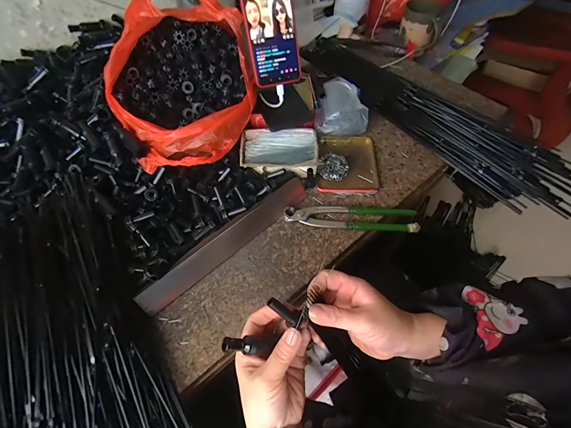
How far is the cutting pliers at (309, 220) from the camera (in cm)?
44.9
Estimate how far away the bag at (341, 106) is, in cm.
54.8
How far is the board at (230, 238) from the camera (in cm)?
42.8
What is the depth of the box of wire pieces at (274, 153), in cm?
49.7
